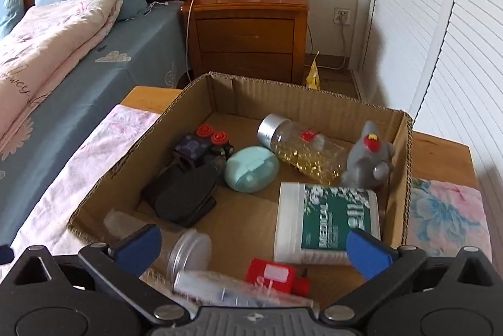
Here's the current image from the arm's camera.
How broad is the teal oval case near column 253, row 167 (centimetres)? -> Roughly 5.7 centimetres.
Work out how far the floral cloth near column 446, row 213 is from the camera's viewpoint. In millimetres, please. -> Roughly 275 millimetres.
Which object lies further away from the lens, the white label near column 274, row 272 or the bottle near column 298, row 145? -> The bottle.
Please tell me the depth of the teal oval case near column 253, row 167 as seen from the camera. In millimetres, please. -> Roughly 286 millimetres.
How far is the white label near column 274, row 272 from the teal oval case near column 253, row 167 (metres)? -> Roughly 0.111 metres.
